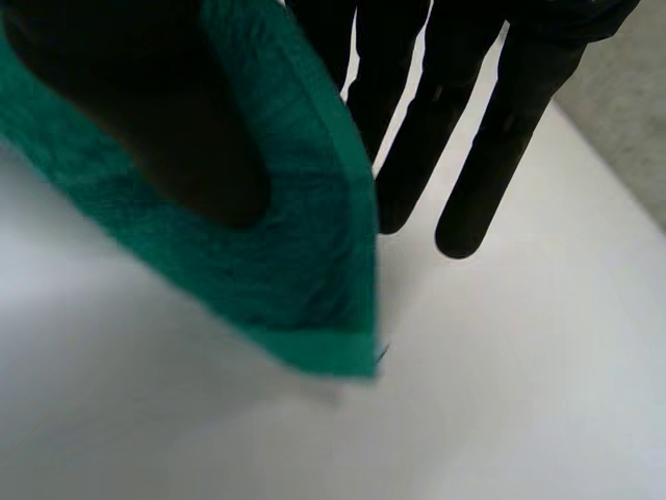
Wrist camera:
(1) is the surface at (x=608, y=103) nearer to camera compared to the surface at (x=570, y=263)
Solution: No.
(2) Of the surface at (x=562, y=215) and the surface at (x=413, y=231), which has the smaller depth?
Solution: That would be the surface at (x=413, y=231).
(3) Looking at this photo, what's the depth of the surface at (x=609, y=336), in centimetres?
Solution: It's 26.9 cm away.
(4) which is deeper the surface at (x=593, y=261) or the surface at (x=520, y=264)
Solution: Probably the surface at (x=593, y=261).
